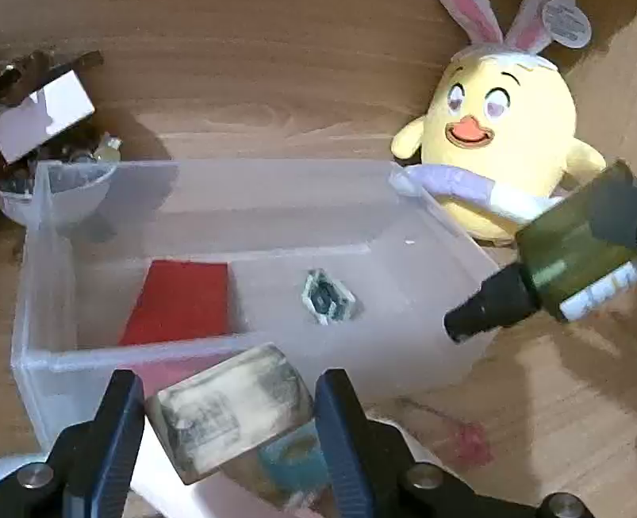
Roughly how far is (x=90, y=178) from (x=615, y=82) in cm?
45.3

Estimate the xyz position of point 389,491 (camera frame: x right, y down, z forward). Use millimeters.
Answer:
(14, 40, 79)

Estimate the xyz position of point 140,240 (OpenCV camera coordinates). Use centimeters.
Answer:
(-12.3, -1.3, 32.3)

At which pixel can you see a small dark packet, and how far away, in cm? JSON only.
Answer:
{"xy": [328, 297], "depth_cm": 31.6}

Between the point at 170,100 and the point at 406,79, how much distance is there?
23.4 cm

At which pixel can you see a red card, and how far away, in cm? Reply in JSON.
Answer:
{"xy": [181, 301], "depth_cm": 28.2}

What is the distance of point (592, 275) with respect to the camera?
145 mm

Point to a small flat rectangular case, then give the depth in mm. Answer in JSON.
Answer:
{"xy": [230, 421], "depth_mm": 112}

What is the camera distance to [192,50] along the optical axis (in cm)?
36.6

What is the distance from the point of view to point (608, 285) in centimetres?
14.4

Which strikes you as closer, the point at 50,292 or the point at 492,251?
the point at 50,292

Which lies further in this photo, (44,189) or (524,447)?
(524,447)

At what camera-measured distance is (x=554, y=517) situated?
0.069m

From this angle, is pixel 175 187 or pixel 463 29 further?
pixel 463 29

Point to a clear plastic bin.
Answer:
[41,304]

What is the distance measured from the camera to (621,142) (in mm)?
384

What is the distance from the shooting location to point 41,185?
0.244 m

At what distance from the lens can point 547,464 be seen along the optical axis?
0.865 feet

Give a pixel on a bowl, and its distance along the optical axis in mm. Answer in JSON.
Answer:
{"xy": [65, 201], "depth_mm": 282}

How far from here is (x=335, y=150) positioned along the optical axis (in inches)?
19.07

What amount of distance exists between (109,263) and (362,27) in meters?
0.303

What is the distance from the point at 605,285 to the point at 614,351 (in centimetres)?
28.7

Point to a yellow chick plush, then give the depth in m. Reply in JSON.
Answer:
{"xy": [500, 121], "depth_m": 0.378}
